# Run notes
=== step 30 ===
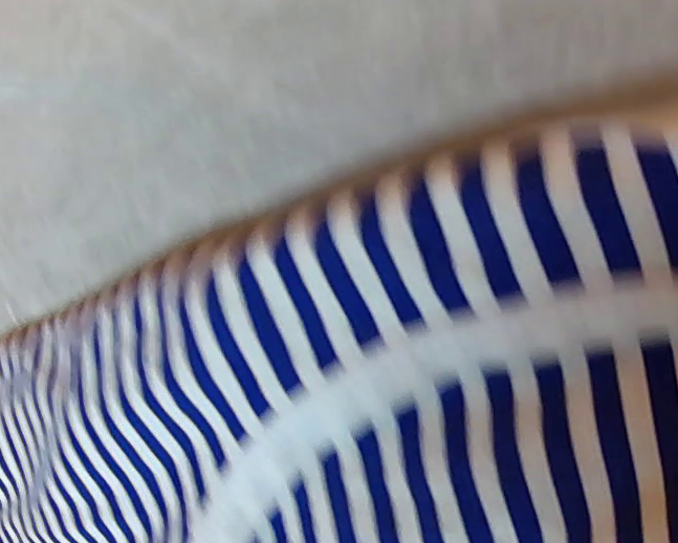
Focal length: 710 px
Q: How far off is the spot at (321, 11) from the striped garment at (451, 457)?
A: approx. 9.2 cm
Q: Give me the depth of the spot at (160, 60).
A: approx. 16.4 cm
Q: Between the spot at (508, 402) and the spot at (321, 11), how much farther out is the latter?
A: approx. 2.4 cm
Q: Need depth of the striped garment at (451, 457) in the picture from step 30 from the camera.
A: approx. 12.0 cm
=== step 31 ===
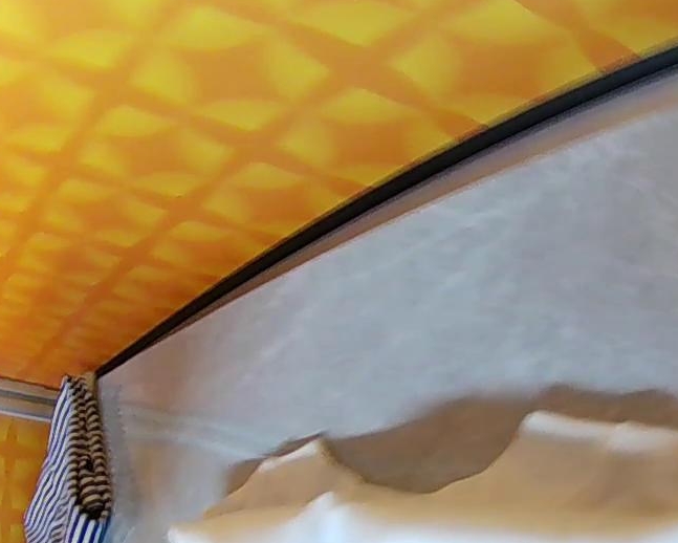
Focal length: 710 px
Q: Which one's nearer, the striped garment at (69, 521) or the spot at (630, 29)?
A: the spot at (630, 29)
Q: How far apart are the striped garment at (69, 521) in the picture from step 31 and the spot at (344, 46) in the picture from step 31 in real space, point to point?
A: approx. 44.8 cm
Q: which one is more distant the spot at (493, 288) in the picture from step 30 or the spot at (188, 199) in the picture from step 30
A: the spot at (188, 199) in the picture from step 30
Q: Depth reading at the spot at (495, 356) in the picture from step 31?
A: approx. 23.3 cm
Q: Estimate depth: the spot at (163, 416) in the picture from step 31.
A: approx. 45.8 cm
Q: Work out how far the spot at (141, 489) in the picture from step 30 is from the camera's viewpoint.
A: approx. 16.6 cm
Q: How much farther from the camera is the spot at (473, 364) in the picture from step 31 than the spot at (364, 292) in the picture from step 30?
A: 11.5 cm
